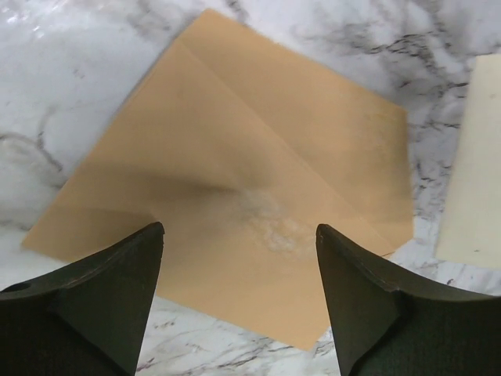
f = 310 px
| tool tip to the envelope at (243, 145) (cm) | 4.4 |
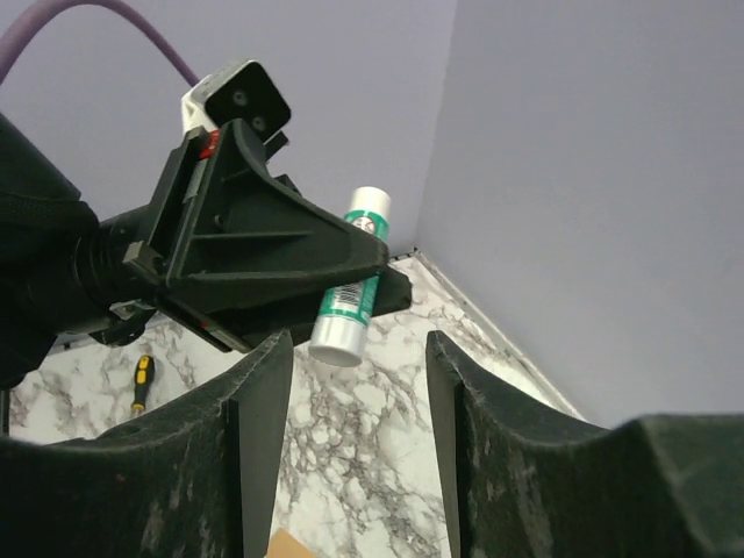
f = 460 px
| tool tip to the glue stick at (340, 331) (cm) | 1.2 |
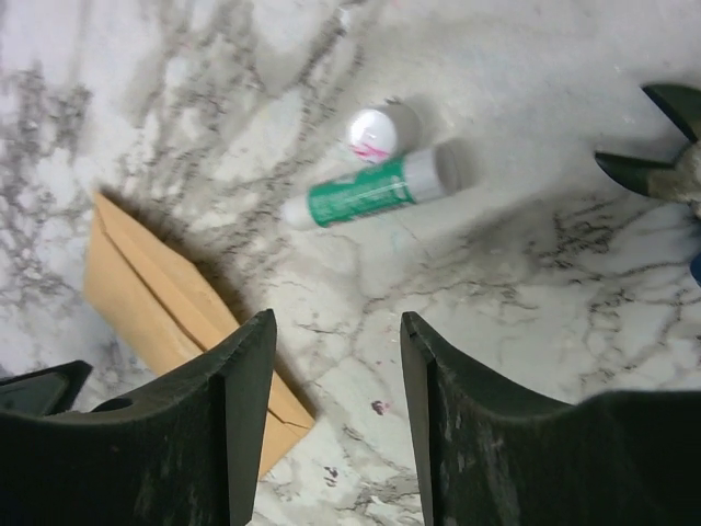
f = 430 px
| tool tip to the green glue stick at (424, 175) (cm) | 6.0 |
